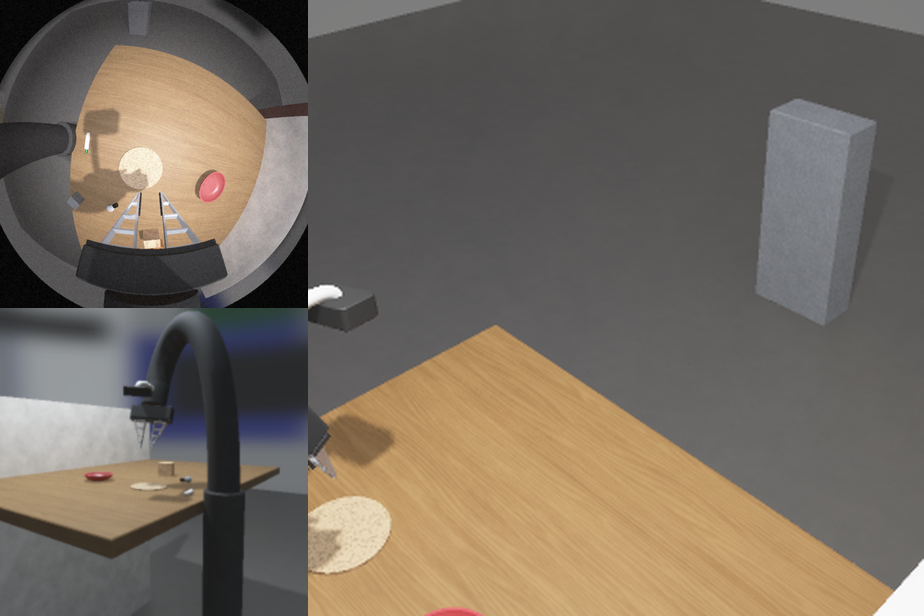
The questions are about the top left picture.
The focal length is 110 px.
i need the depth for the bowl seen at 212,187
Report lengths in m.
0.264

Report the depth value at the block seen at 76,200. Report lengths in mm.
198

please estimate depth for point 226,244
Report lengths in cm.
30.3

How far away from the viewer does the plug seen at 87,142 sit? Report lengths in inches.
8.0

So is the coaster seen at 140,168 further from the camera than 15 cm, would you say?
yes

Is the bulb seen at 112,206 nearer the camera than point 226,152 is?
yes

